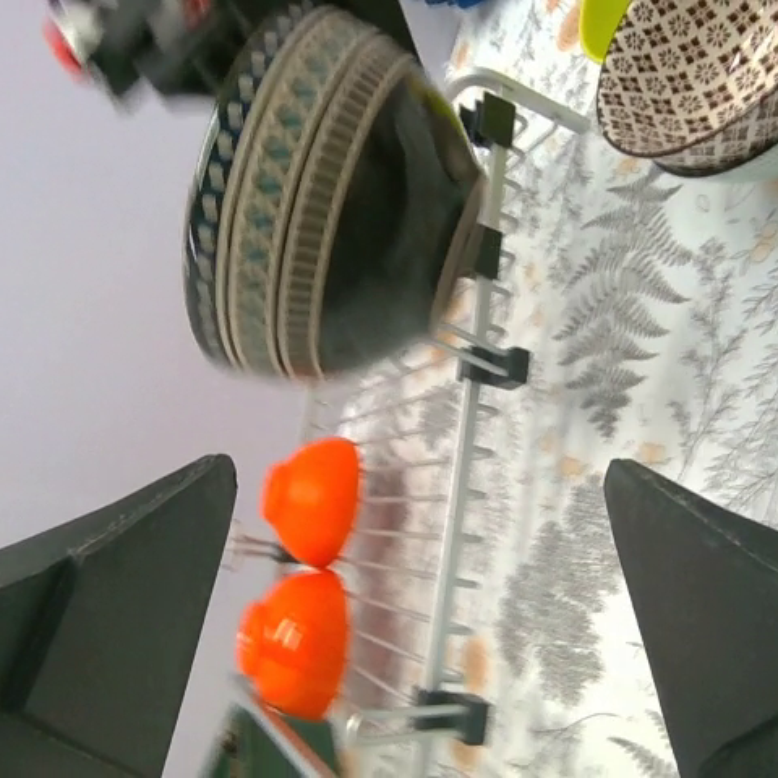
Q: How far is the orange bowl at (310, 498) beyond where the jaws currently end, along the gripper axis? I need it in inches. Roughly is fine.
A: 7in
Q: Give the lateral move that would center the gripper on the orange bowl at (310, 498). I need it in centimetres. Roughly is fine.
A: Left by 9cm
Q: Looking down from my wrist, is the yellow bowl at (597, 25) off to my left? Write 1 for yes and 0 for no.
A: 0
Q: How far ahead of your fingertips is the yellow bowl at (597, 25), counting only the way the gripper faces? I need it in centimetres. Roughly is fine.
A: 31cm
